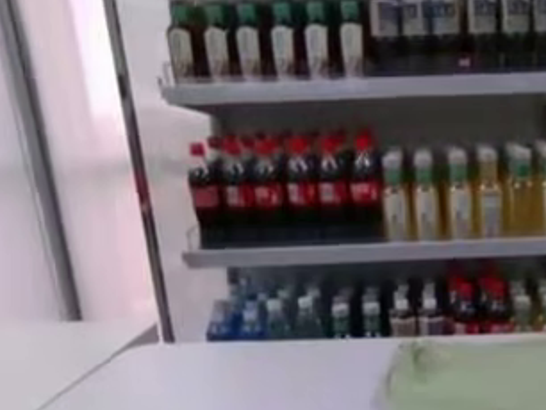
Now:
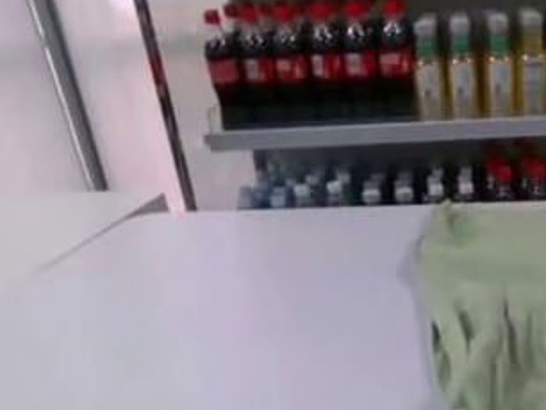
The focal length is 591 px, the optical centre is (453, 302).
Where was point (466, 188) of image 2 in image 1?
[430, 303]
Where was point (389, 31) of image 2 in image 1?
[360, 164]
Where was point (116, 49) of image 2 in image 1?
[99, 169]
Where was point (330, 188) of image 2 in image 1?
[301, 303]
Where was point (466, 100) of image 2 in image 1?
[429, 224]
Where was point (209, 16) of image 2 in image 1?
[195, 149]
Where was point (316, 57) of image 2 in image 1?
[292, 186]
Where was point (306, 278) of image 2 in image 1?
[289, 409]
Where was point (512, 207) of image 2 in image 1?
[470, 341]
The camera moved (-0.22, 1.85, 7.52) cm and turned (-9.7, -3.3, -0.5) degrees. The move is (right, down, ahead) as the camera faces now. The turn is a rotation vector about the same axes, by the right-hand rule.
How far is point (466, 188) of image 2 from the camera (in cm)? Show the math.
Match in image 1: (430, 303)
Lens distortion: small
With the camera's turn undone = (430, 303) rotated by (9.7, 3.3, 0.5) degrees = (464, 202)
Disparity in y = 202 - 188 = 14 px
Pixels from centre = 202 - 302 = -100 px
Depth = (focal length × move down - pixels from centre × move ahead) / disparity = (591 × 1.85 - (-100) × 7.52) / 14 = (1093.35 - (-752)) / 14 = 1845.35 / 14 = 131.8 cm
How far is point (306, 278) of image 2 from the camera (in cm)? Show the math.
Match in image 1: (289, 409)
Lens distortion: small
With the camera's turn undone = (289, 409) rotated by (9.7, 3.3, 0.5) degrees = (327, 306)
Disparity in y = 306 - 278 = 28 px
Pixels from centre = 306 - 302 = 4 px
Depth = (focal length × move down - pixels from centre × move ahead) / disparity = (591 × 1.85 - 4 × 7.52) / 28 = (1093.35 - 30.08) / 28 = 1063.27 / 28 = 38.0 cm
